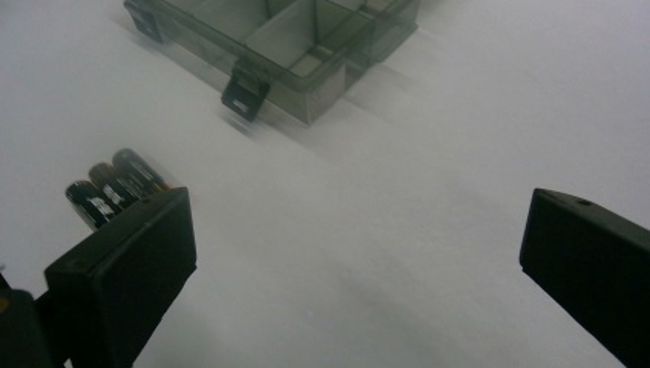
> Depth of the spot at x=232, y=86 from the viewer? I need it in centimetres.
20.3 centimetres
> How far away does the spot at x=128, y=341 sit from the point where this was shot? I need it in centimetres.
6.3 centimetres
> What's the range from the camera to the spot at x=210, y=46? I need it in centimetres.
21.2 centimetres
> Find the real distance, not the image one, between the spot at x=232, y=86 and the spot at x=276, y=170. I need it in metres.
0.059 metres
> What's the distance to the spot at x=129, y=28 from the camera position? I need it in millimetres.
269 millimetres
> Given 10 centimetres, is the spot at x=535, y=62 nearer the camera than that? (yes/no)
no
